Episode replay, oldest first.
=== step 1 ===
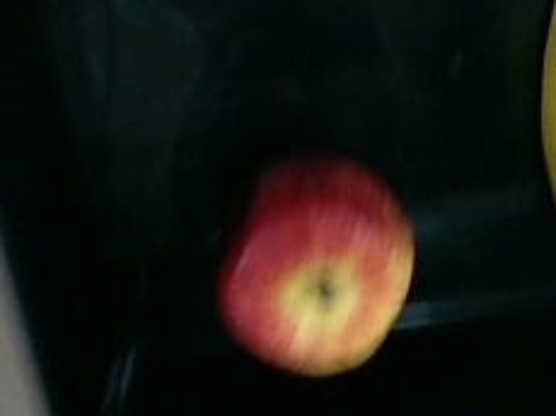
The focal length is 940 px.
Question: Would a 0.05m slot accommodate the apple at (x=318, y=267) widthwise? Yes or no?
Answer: No

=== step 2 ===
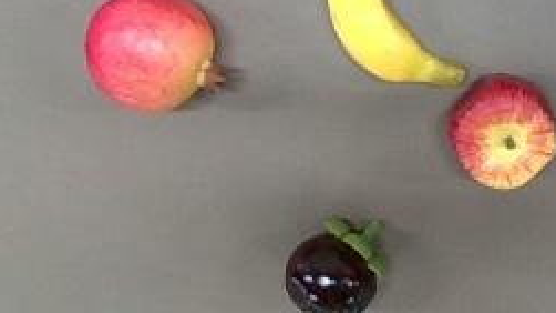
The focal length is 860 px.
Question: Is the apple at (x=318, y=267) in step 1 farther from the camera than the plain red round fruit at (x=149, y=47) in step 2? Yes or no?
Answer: No

